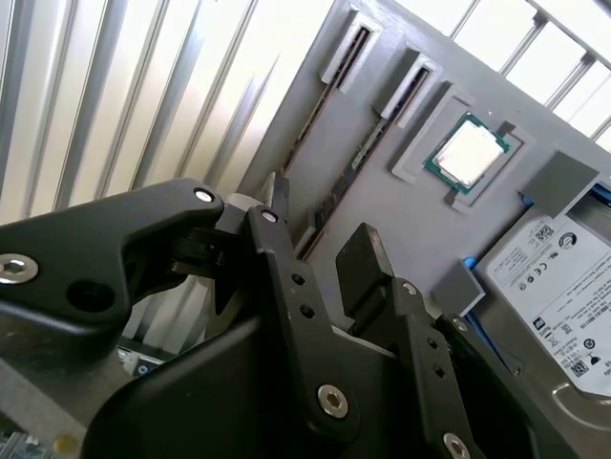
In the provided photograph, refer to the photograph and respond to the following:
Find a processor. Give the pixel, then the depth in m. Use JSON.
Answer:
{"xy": [470, 153], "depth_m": 0.219}

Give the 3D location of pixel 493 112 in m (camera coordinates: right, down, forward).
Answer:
(0.110, -0.068, 0.219)

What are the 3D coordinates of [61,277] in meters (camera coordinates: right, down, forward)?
(-0.040, 0.008, 0.061)

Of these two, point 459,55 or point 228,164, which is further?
point 228,164

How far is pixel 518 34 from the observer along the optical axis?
20.5 cm

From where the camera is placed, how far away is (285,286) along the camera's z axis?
0.276 ft

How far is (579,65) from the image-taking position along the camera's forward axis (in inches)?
8.42

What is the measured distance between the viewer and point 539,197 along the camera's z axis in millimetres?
229

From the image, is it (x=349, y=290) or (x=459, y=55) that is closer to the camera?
(x=349, y=290)

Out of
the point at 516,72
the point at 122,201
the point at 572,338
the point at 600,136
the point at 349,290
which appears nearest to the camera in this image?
the point at 122,201

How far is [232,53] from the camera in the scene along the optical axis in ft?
0.666

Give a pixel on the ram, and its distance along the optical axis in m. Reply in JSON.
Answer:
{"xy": [356, 172], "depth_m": 0.213}

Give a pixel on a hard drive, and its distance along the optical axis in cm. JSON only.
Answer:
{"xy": [563, 305], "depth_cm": 20.0}

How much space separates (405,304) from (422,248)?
154 mm

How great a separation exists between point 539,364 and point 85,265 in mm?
221

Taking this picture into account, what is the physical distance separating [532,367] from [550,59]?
172 mm

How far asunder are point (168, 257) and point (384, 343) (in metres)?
0.065

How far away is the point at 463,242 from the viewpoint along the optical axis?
10.34 inches

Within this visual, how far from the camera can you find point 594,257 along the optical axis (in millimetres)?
196

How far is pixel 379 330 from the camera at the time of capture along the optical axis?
0.116 metres
